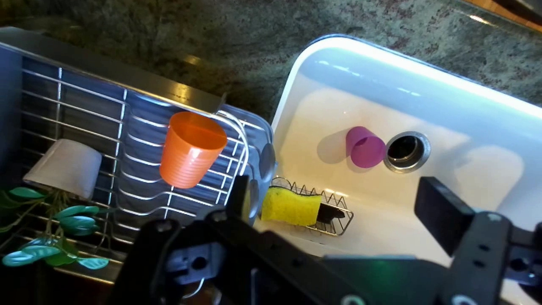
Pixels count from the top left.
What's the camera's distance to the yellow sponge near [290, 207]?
63.3 cm
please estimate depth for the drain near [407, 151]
78.1 cm
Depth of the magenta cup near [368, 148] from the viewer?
68.7 cm
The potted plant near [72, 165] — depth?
40.8 cm
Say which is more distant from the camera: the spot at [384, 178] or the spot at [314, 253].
the spot at [384, 178]
